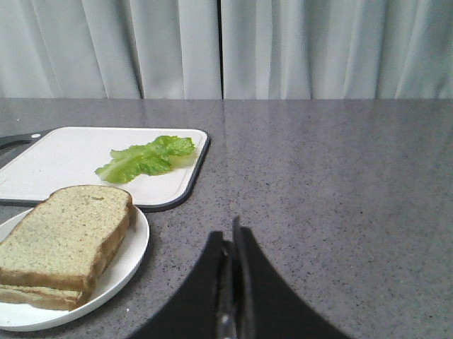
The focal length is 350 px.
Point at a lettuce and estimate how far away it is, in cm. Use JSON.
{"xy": [148, 159], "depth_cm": 52.7}
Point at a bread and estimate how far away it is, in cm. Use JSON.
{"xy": [61, 246], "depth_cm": 33.9}
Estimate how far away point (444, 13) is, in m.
0.683
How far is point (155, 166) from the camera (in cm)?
52.0
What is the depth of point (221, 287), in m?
0.080
